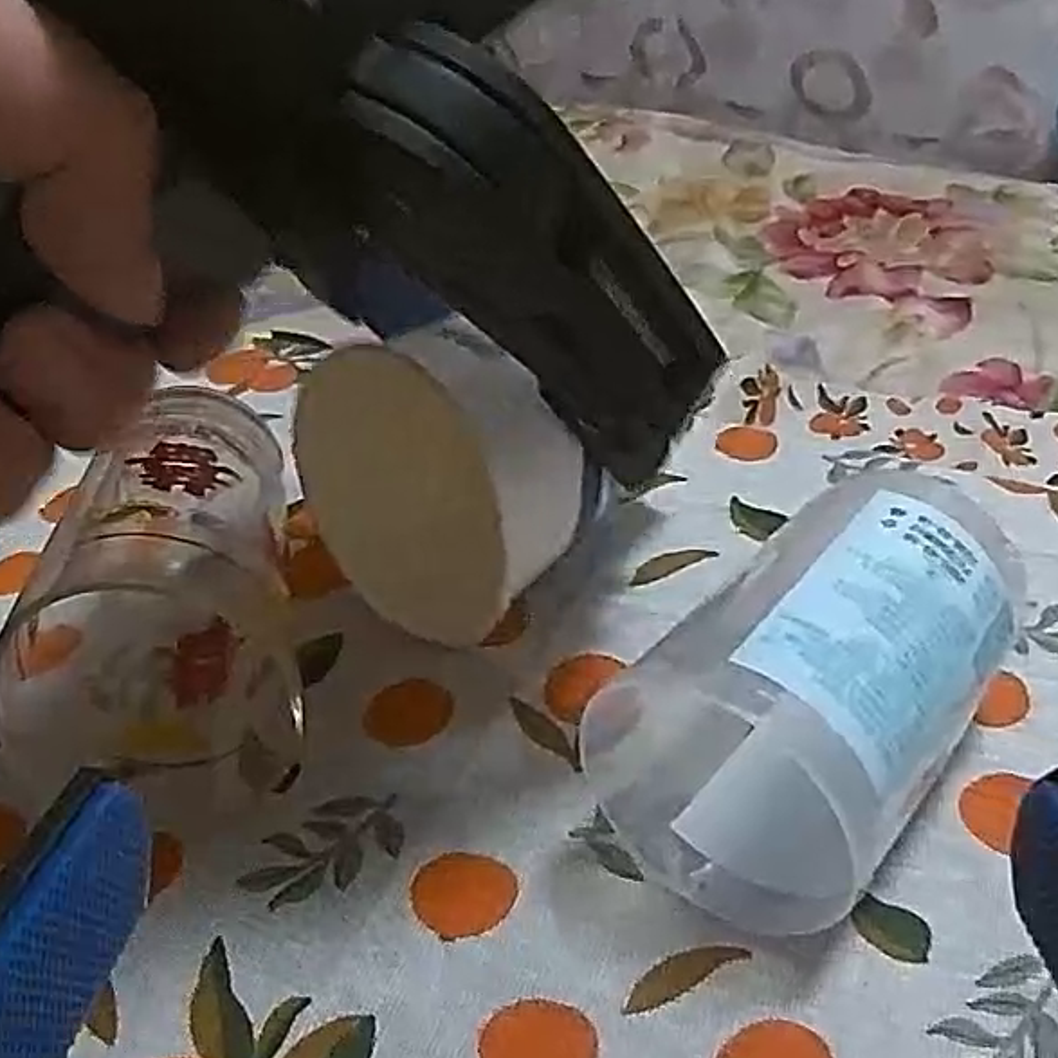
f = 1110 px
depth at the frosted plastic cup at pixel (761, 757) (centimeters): 17
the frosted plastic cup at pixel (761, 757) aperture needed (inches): 2
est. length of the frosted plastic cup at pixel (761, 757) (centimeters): 10
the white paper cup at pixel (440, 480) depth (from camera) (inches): 9
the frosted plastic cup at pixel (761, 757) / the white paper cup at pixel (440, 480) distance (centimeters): 10
